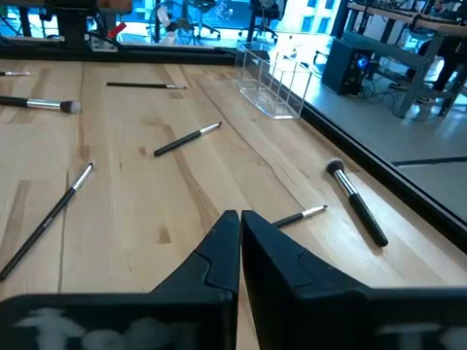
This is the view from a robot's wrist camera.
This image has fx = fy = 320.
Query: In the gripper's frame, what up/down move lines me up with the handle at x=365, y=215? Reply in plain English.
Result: In the gripper's own frame, the vertical correction needed to align with the handle at x=365, y=215 is 0.098 m down.
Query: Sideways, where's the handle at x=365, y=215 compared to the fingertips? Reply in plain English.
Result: For the fingers to line up with the handle at x=365, y=215, the hand should shift 0.142 m to the right.
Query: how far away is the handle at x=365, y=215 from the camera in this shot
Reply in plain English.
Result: Measured from the camera, the handle at x=365, y=215 is 0.320 m away.
